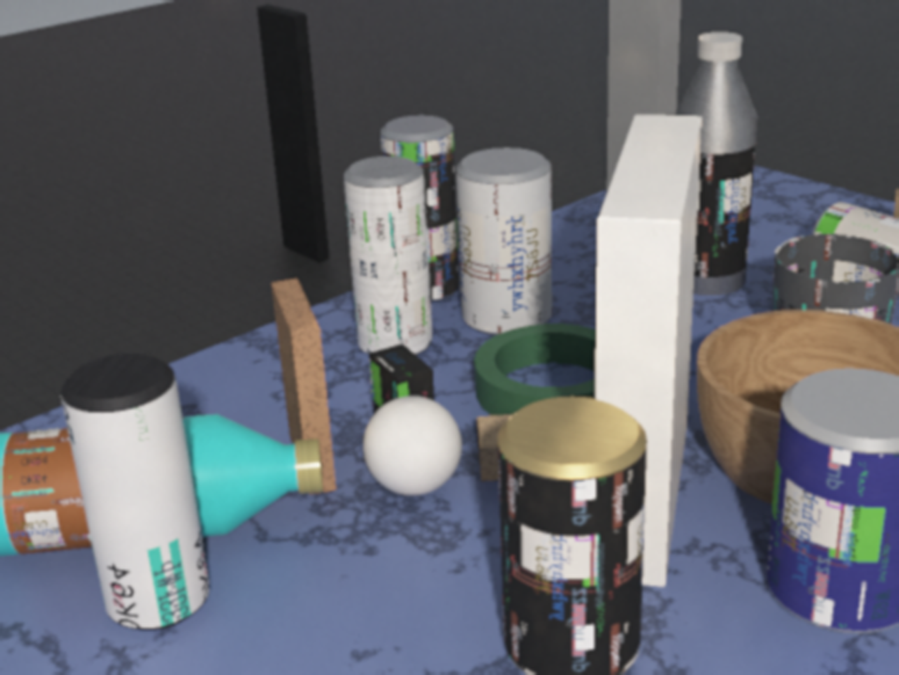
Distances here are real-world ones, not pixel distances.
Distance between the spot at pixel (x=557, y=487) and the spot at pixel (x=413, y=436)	18.0 centimeters
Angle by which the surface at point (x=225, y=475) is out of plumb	26°
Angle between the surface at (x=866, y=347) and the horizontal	86°
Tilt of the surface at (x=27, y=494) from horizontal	60°
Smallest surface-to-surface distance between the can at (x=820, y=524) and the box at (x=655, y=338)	5.0 centimeters
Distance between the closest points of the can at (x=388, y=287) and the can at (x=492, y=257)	2.9 centimeters
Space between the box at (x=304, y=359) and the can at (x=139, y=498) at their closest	8.9 centimeters
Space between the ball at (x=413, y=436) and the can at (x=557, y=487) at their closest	10.2 centimeters
